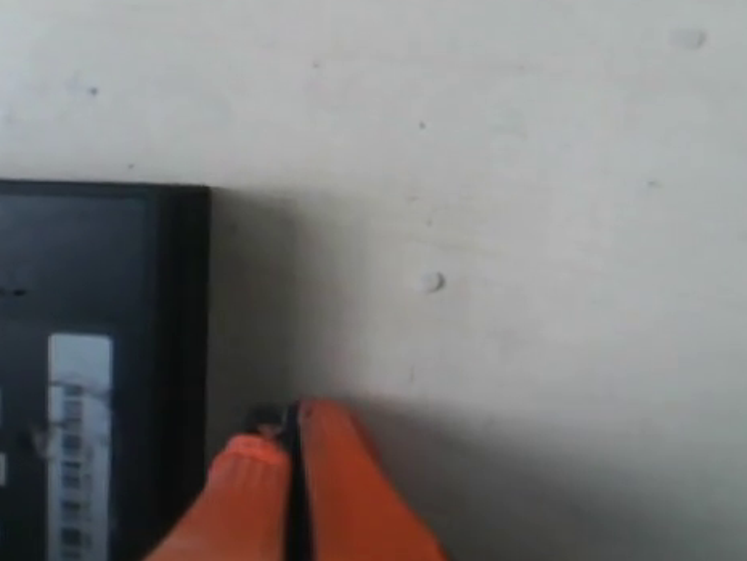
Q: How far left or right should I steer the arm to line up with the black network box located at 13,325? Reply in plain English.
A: Measured sideways from the fingers, the position of the black network box located at 13,325 is 1.5 inches to the left.
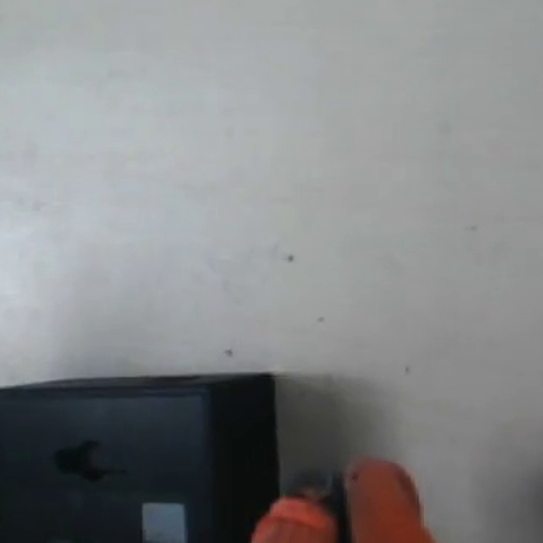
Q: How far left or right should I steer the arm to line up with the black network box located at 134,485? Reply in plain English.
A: Measured sideways from the fingers, the position of the black network box located at 134,485 is 1.4 inches to the left.
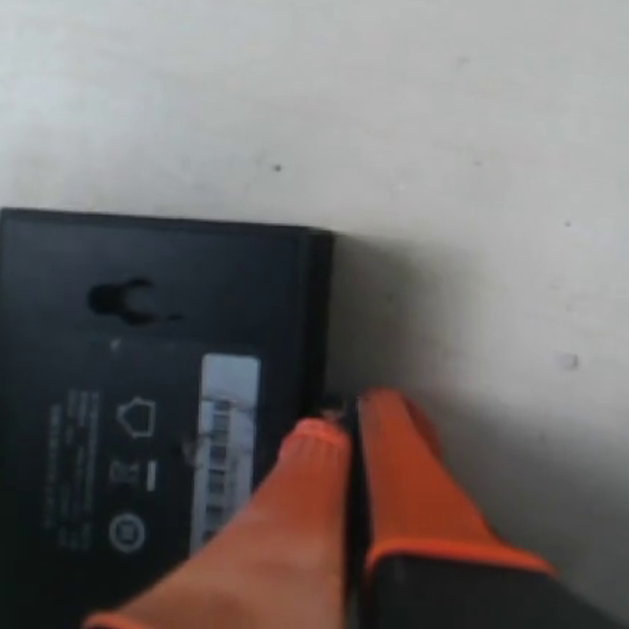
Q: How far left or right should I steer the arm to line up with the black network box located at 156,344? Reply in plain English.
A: Measured sideways from the fingers, the position of the black network box located at 156,344 is 1.2 inches to the left.
